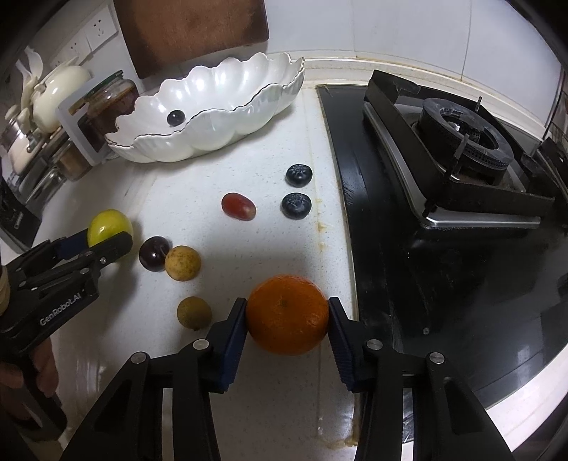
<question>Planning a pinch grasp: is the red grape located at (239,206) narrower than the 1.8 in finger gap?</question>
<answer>Yes</answer>
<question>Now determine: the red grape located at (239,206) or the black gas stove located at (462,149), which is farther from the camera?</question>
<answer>The red grape</answer>
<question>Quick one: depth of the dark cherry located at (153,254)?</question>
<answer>Approx. 14.3 cm</answer>
